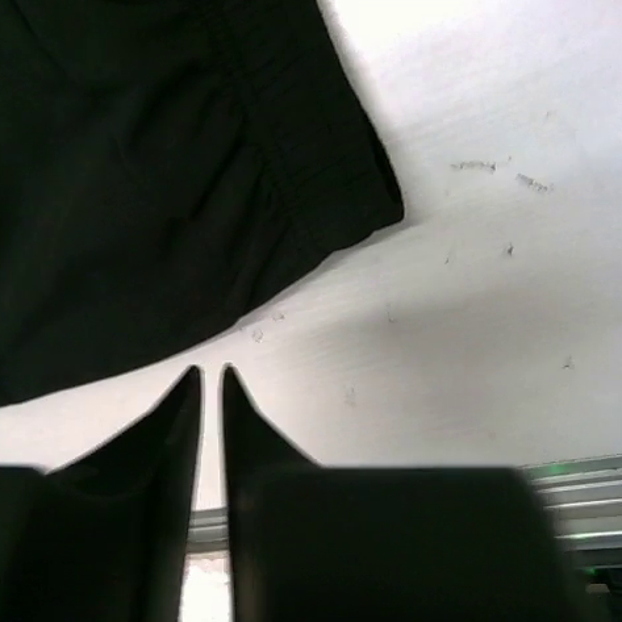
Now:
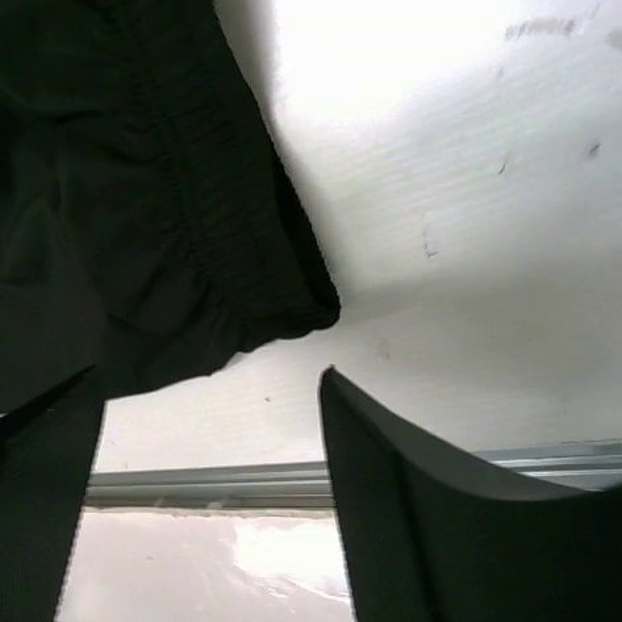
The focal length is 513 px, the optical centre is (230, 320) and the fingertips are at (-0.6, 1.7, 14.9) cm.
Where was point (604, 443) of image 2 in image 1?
[520, 469]
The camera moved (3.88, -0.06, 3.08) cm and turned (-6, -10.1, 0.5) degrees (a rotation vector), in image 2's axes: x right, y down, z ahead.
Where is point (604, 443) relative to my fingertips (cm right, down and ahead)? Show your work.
In image 1: (520, 469)
Lens distortion: small
Without the rotation = (520, 469) rotated by (6, 10.1, -0.5) degrees = (645, 424)
Shift in x = 645 - 604 = 41 px
Pixels from centre = 645 - 230 = 415 px
Depth = (focal length * move right - pixels from centre * move ahead) / shift = (513 * 3.88 - 415 * 3.08) / 41 = (1990.44 - 1278.2) / 41 = 712.24 / 41 = 17.4 cm
Right of the camera: about 13.0 cm
Down from the camera: about 4.3 cm
Offset = (right, down, depth) - fingertips = (13.0, 4.3, 17.4) - (-0.6, 1.7, 14.9) = (13.6, 2.6, 2.5) cm
Between the fingers? no
